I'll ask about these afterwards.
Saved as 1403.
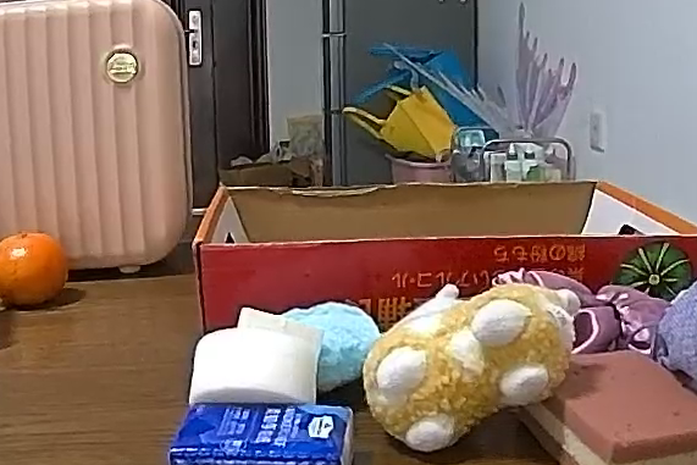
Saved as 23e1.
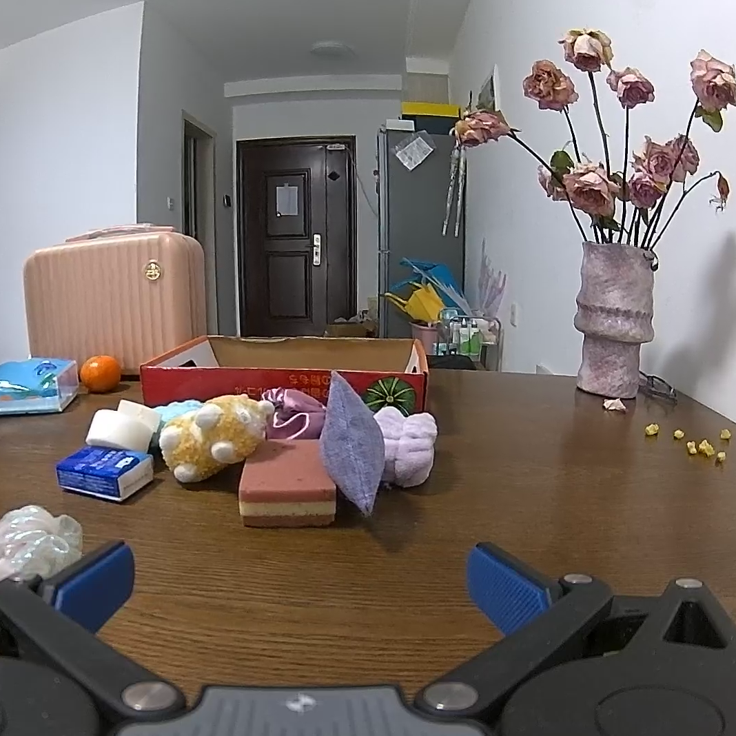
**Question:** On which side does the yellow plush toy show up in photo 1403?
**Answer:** Right.

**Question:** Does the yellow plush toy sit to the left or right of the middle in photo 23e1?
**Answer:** Left.

